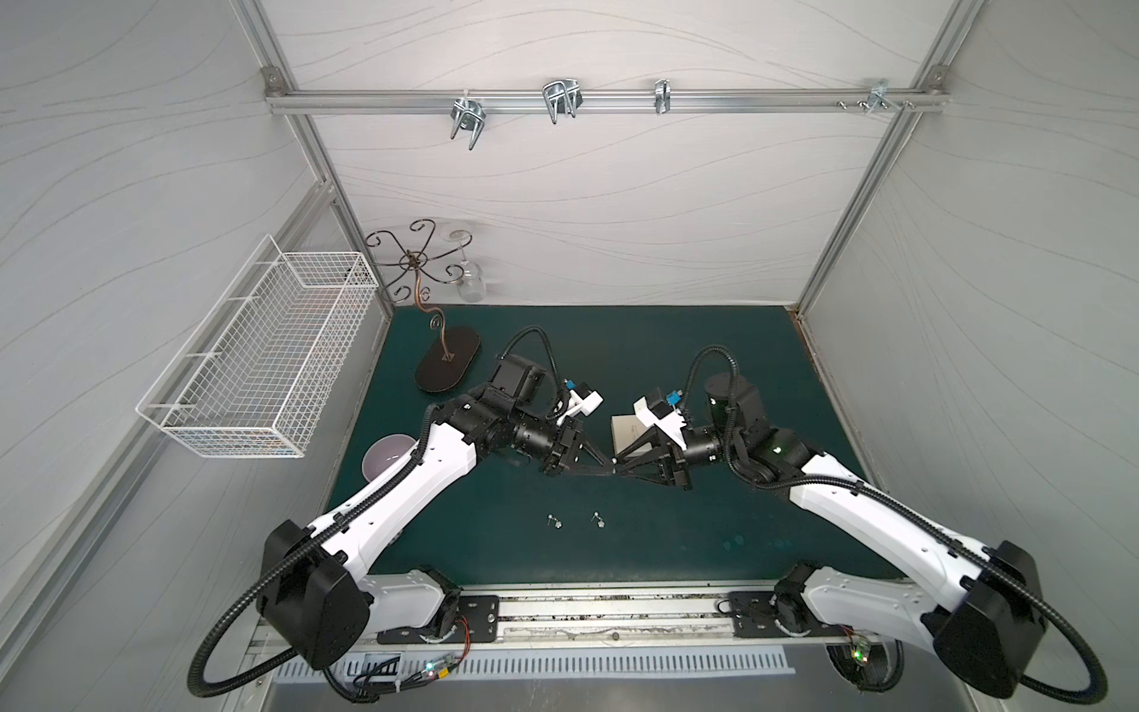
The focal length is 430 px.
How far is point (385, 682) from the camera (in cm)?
68.1
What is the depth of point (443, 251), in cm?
89.3
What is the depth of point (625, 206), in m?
1.027
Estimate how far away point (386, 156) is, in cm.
92.7
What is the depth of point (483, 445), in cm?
54.4
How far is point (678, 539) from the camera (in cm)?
84.3
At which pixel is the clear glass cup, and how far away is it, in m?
(470, 282), 1.041 m
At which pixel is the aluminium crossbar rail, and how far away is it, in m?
(276, 101), 0.783 m
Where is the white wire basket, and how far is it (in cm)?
(253, 380), 69.2 cm
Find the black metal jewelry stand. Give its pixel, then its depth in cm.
(437, 374), 107.3 cm
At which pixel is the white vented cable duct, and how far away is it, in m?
(356, 666), 0.709 m
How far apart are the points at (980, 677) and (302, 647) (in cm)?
65.5
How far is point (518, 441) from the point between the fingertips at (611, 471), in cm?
14.7
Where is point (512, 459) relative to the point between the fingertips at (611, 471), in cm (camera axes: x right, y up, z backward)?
-14.2, 2.8, 4.0
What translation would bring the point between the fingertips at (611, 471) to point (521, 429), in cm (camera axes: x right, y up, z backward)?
-13.1, 6.8, 3.0
